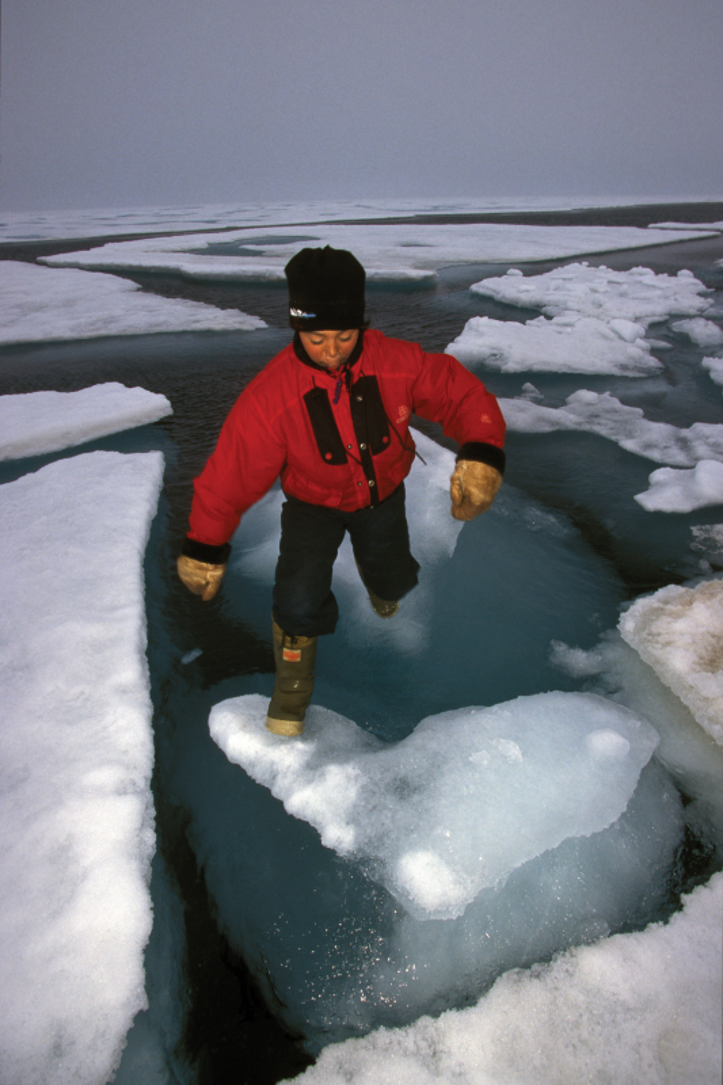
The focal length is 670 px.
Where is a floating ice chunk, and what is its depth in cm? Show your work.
Pixel: (449, 787)
Edge pixels: (229, 758), (636, 779)
Size in pixels = sqrt((636 - 229)**2 + (779 - 758)**2) = 408 px
Actual size ~ 108.9 cm
Distance = focal length * actual size / size in pixels = 670 * 108.9 / 408 = 178.8 cm
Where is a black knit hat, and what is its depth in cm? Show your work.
Pixel: (324, 289)
Edge pixels: (318, 248), (333, 330)
Size in pixels = sqrt((333 - 318)**2 + (330 - 248)**2) = 83 px
Actual size ~ 19.9 cm
Distance = focal length * actual size / size in pixels = 670 * 19.9 / 83 = 160.6 cm
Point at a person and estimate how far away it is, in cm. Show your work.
Pixel: (337, 465)
Edge pixels: (267, 726), (361, 266)
Size in pixels = sqrt((361 - 267)**2 + (726 - 266)**2) = 470 px
Actual size ~ 126.4 cm
Distance = focal length * actual size / size in pixels = 670 * 126.4 / 470 = 180.2 cm
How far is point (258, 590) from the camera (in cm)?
264.4
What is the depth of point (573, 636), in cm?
231.5
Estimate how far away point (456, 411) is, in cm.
183.2
